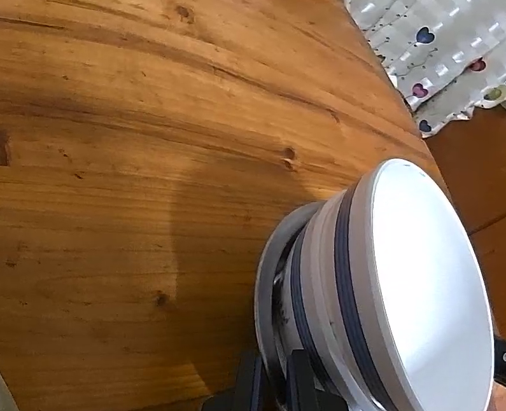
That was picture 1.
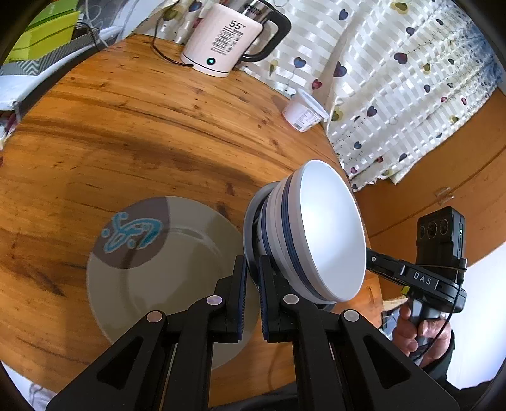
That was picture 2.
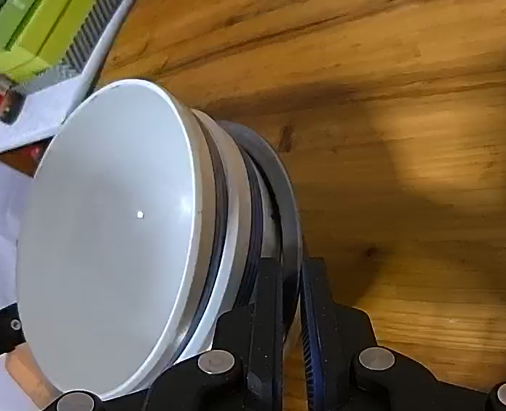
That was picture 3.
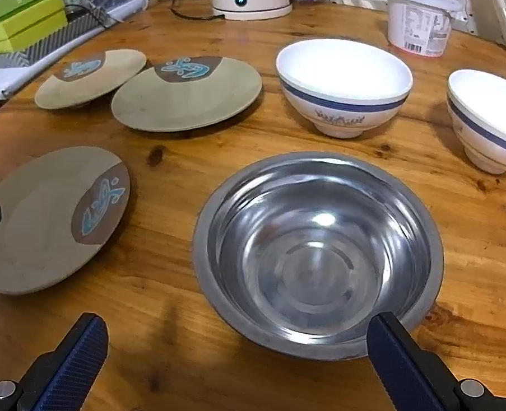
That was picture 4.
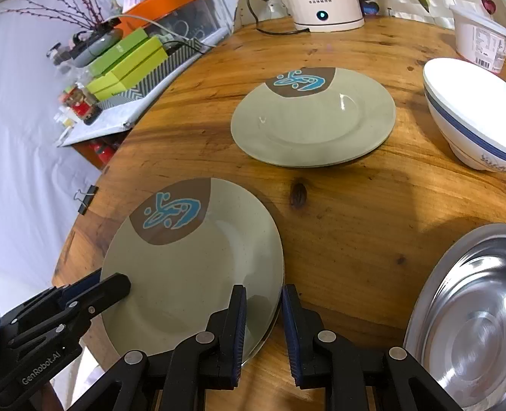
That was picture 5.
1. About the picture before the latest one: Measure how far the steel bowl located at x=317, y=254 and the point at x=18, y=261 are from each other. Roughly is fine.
8 inches
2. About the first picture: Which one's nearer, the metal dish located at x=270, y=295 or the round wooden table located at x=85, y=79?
The metal dish
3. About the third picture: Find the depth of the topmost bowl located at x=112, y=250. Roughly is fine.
7 inches
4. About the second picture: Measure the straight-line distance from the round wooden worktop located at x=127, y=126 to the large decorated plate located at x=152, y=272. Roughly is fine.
7 inches
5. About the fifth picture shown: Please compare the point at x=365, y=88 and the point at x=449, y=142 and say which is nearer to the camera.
The point at x=449, y=142
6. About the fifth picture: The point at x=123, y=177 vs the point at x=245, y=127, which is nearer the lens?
The point at x=245, y=127
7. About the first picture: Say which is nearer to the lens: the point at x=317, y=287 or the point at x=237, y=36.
The point at x=317, y=287
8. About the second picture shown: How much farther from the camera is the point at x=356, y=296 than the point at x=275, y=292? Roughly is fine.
9 inches
